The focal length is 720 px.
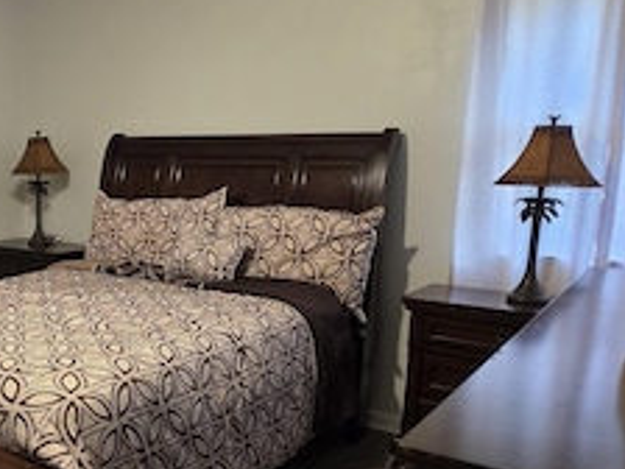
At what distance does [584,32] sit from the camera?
317cm

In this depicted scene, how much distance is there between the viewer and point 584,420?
3.41 feet

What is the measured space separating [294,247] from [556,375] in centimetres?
205

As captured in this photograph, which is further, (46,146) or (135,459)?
(46,146)

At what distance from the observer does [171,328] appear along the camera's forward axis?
225 centimetres

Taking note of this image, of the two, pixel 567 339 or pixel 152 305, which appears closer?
pixel 567 339

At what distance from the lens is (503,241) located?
331 centimetres

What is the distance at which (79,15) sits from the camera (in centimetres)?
409

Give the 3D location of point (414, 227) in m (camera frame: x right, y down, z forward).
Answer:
(0.41, -0.02, 3.52)

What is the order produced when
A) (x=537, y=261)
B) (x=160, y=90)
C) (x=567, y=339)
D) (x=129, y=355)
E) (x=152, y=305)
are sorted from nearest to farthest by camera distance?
(x=567, y=339), (x=129, y=355), (x=152, y=305), (x=537, y=261), (x=160, y=90)

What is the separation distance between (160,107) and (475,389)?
123 inches

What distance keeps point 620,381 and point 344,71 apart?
2.51m

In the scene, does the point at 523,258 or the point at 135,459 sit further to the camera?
the point at 523,258

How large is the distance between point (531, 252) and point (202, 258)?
1240 millimetres

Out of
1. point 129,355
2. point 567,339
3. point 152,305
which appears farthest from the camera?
point 152,305

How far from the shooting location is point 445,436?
3.00 feet

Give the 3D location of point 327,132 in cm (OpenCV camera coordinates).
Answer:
(3, -47, 357)

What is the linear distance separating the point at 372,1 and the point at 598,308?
199 centimetres

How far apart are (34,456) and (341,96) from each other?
2428mm

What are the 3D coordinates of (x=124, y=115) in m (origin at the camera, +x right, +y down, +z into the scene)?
(-1.08, -0.69, 4.04)

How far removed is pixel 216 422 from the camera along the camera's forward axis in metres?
2.11

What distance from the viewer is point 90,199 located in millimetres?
4174

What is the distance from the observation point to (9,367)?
68.5 inches
